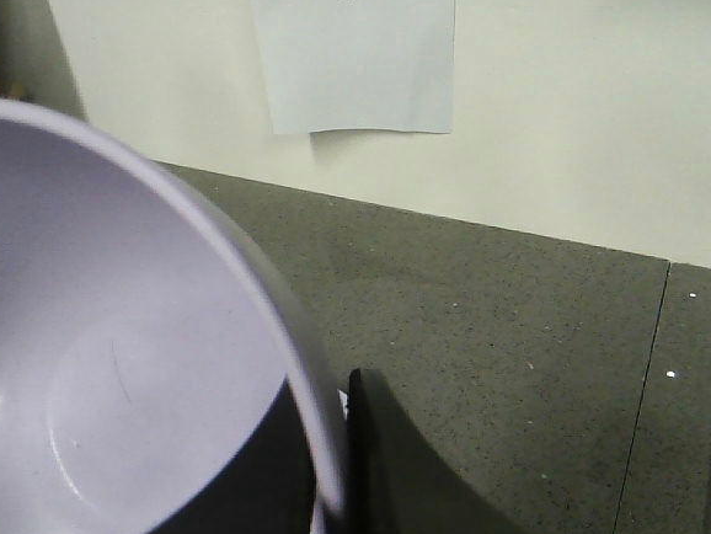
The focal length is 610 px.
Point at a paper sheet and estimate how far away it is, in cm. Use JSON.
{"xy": [356, 55], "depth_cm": 64.1}
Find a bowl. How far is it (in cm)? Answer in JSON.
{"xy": [91, 391], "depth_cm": 15.4}
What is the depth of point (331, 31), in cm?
63.1
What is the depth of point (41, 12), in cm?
88.9
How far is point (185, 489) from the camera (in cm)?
14.7
